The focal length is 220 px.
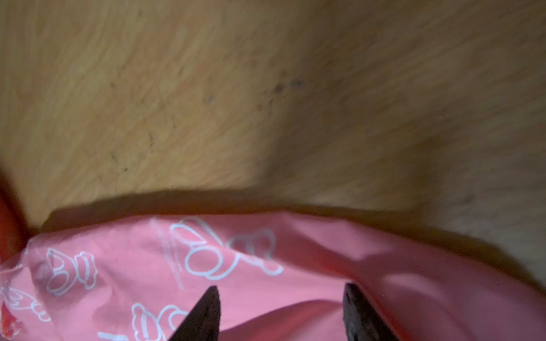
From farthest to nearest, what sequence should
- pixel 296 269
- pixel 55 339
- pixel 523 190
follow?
1. pixel 55 339
2. pixel 296 269
3. pixel 523 190

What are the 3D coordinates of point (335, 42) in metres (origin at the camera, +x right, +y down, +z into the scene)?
(0.022, -0.042, 0.077)

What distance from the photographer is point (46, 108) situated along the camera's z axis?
18.4 cm

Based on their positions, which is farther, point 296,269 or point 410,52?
point 296,269

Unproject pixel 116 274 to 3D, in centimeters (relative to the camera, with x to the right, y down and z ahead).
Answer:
(-10.8, 6.7, 14.9)

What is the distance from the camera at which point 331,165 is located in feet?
0.284

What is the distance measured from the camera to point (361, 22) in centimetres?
7.3

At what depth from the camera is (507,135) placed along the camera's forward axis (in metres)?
0.062

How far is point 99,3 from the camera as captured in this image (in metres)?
0.127

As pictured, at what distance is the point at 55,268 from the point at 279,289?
202 millimetres

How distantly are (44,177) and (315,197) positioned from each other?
0.278m

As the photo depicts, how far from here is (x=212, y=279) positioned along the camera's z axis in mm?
115

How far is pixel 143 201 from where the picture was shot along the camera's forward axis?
0.491ft

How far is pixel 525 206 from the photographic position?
6.4 cm

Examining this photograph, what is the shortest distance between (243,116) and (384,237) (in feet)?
0.245

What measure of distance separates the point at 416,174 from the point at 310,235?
0.149 ft

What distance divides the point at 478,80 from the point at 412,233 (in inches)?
1.94

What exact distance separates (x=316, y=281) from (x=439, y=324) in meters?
0.044

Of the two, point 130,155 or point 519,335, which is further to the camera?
point 130,155

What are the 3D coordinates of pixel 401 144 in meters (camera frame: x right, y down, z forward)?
(0.044, -0.008, 0.074)

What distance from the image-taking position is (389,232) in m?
0.082

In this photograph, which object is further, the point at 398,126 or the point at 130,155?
the point at 130,155

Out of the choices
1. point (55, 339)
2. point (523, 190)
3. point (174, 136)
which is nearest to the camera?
point (523, 190)
